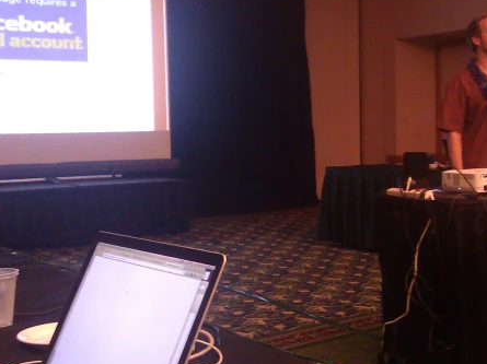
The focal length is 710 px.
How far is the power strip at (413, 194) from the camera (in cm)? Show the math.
Edges: (385, 190), (434, 196)
Physical size ≈ 17.2 cm
Size in pixels = √((434 − 385)² + (196 − 190)²) = 49 px
Depth = focal length × physical size / size in pixels = 710 × 17.2 / 49 = 249.2 cm
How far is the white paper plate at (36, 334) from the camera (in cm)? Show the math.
Edges: (15, 336), (55, 330)
Physical size ≈ 7.1 cm
Size in pixels = √((55 − 15)² + (336 − 330)²) = 40 px
Depth = focal length × physical size / size in pixels = 710 × 7.1 / 40 = 126.0 cm
